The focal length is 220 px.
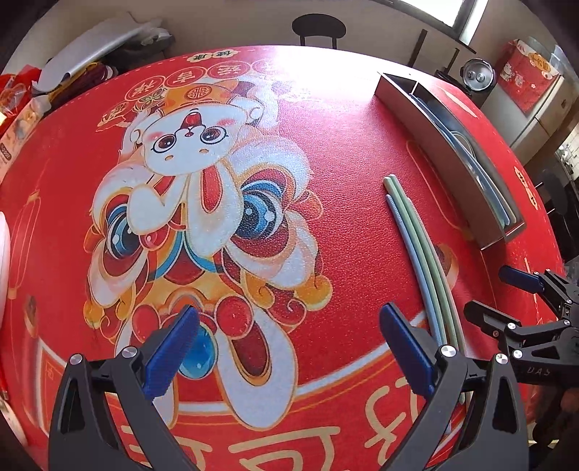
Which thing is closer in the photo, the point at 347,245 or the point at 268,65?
the point at 347,245

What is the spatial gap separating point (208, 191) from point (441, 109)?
34.2 centimetres

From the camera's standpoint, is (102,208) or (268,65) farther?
(268,65)

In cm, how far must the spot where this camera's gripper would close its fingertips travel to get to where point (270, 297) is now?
1.5

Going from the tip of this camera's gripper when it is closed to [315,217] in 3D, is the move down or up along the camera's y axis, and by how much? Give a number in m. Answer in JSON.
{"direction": "up", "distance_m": 0.053}

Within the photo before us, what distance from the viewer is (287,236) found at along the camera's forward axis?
0.160 m

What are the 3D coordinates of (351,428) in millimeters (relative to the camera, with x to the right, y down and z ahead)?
(43, 127, 107)

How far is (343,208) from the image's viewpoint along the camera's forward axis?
0.572 feet

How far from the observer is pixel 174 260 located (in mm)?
144

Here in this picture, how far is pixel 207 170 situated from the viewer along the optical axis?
0.178 m

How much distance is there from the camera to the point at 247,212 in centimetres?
16.5

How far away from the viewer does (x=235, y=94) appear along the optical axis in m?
0.233

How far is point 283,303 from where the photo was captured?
14.0 centimetres

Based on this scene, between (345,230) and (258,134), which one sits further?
(258,134)

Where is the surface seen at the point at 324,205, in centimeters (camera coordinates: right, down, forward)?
(2.9, -2.8, 17.4)

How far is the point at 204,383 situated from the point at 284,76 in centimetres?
36.9

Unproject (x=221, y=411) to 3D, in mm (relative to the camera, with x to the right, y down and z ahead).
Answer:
(-42, 108, 107)

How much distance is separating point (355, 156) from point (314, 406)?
214 mm

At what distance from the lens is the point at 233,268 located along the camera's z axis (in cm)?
14.6

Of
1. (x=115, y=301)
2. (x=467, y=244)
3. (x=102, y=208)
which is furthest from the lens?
(x=467, y=244)

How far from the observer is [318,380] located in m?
0.121

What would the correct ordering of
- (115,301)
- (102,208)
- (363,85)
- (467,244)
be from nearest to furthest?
(115,301)
(102,208)
(467,244)
(363,85)

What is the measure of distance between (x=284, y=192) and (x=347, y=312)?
10.3 cm

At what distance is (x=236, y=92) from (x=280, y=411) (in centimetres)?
32.8

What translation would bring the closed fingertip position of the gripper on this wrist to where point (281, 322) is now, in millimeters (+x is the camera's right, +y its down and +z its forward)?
(-4, 17, 5)

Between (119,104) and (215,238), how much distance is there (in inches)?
12.13

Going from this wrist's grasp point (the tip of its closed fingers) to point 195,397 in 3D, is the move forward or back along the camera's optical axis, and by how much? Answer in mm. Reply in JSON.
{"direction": "back", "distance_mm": 22}
